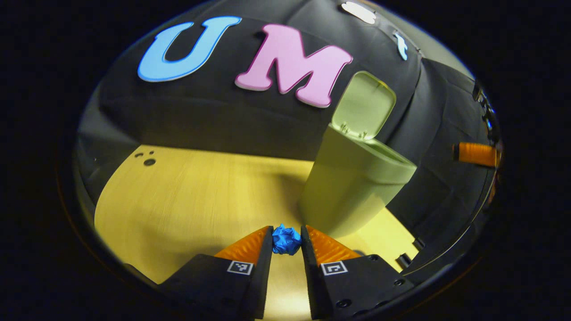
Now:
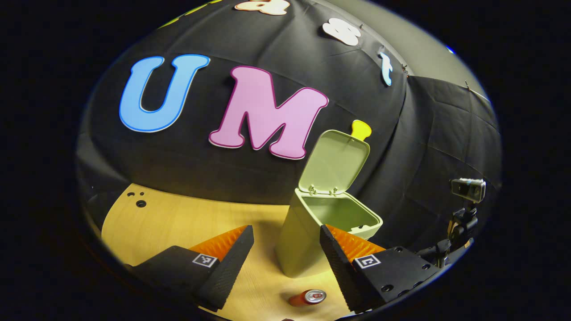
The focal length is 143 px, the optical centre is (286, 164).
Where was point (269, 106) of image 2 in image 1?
[298, 56]
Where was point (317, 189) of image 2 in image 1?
[349, 128]
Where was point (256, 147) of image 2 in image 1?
[283, 90]
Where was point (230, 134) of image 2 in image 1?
[258, 76]
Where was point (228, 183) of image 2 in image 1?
[250, 131]
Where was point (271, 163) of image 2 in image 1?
[296, 109]
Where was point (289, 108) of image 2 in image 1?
[316, 59]
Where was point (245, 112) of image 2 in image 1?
[275, 58]
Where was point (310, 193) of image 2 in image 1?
[342, 132]
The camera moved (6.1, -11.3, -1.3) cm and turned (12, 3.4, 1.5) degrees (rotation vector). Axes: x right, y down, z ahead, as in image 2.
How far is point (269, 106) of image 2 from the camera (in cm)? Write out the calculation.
Same point in image 1: (298, 56)
Lens distortion: too large to triangulate
Depth ≈ 42.7 cm
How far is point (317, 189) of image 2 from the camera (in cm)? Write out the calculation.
Same point in image 1: (349, 128)
Lens distortion: too large to triangulate
Depth ≈ 40.0 cm
